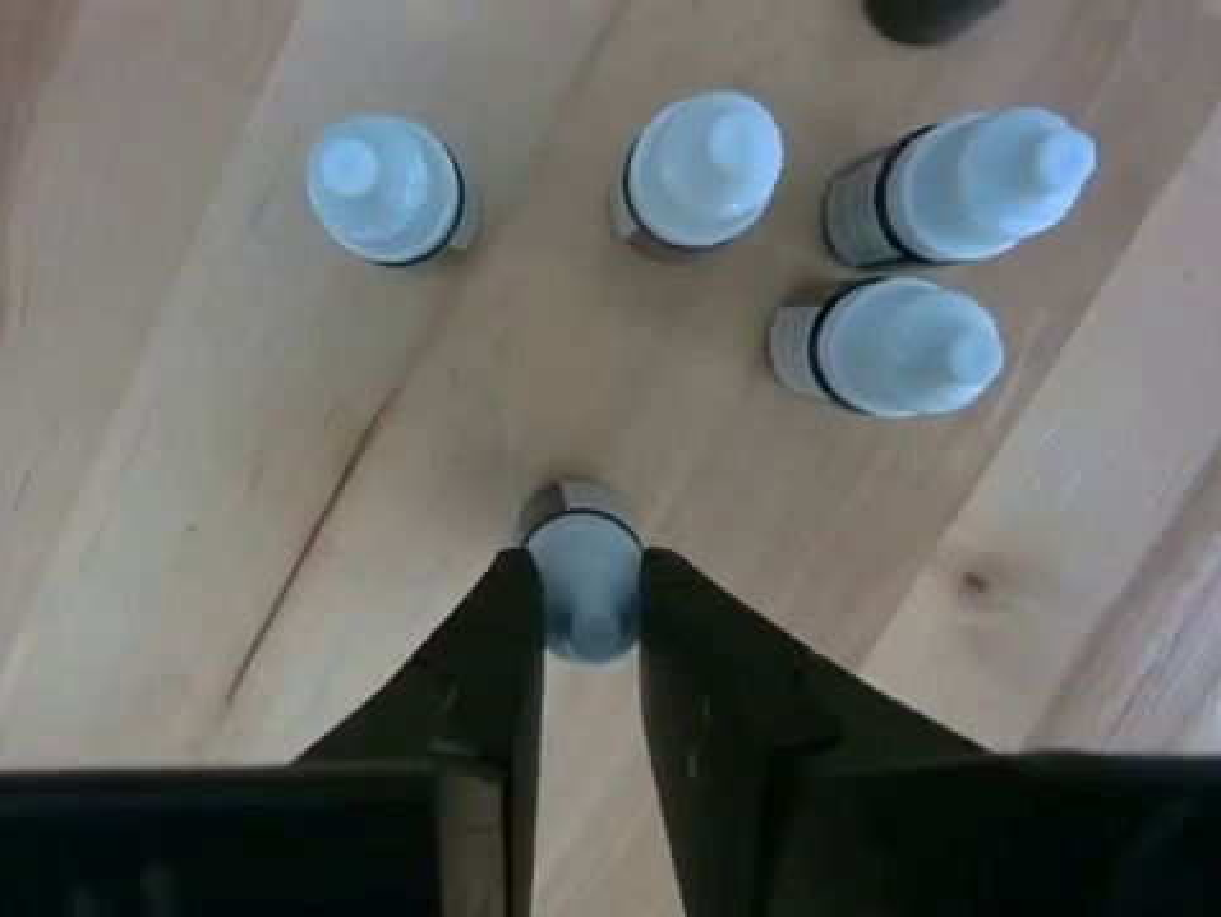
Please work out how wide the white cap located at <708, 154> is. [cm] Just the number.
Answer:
1.8
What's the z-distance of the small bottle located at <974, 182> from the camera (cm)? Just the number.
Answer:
9.3
